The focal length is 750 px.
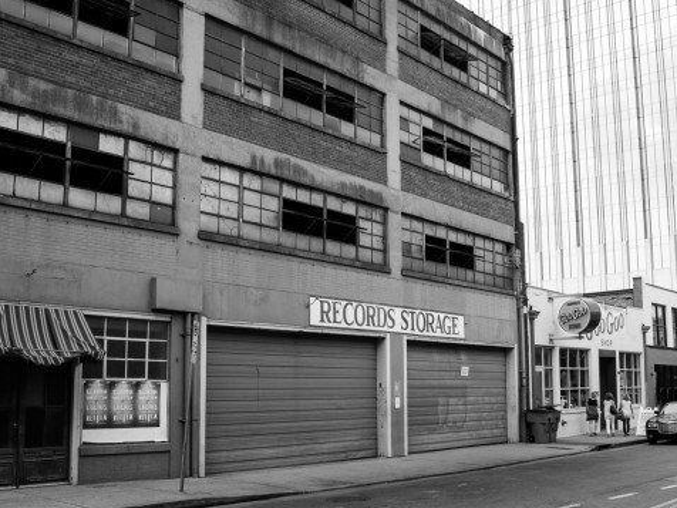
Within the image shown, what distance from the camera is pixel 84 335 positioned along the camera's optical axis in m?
14.1

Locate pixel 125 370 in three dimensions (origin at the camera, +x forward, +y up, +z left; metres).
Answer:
(15.26, -2.40, 4.38)

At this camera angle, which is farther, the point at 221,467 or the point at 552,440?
the point at 552,440

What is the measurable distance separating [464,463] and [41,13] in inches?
566

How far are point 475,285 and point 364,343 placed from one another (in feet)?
21.3

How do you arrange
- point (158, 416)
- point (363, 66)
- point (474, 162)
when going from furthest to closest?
1. point (474, 162)
2. point (363, 66)
3. point (158, 416)

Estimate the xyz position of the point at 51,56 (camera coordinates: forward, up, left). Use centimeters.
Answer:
(1504, 390, 568)

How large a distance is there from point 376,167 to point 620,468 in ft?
34.8

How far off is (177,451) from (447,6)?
730 inches

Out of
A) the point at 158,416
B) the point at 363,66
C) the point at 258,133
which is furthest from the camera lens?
the point at 363,66

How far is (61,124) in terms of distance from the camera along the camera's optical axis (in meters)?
15.0

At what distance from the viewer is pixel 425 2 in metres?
25.9

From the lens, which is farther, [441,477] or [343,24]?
[343,24]

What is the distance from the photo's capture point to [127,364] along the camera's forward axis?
15.3m

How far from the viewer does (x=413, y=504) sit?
12295 millimetres

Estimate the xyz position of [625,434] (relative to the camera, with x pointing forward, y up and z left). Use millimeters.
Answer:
(29575, -7133, -11280)

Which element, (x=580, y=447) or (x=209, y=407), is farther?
(x=580, y=447)

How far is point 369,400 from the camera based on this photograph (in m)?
21.1

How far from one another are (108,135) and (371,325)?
9006mm

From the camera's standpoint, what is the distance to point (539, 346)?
97.4 feet

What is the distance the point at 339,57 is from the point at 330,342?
808cm

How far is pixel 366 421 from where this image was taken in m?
20.9

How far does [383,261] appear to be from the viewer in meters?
22.3
